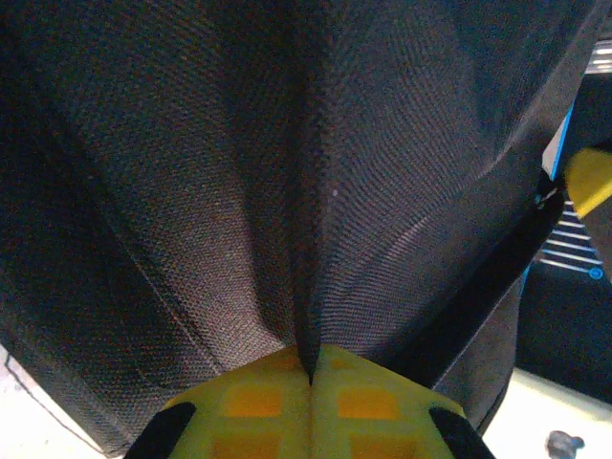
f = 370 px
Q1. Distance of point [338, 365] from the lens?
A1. 7.9 cm.

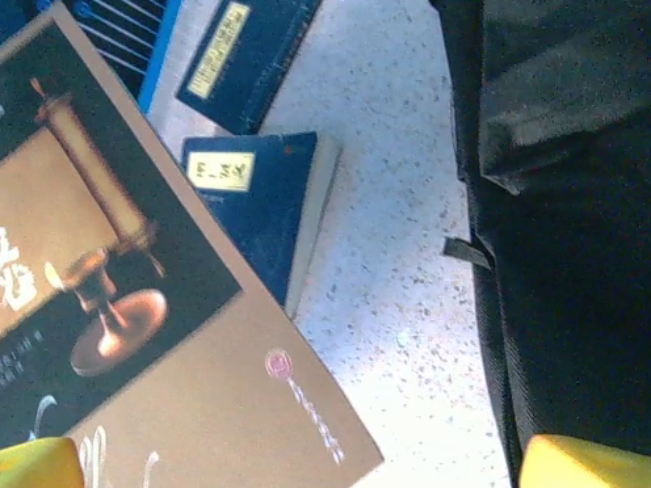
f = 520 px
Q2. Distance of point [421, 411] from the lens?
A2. 26.4 cm.

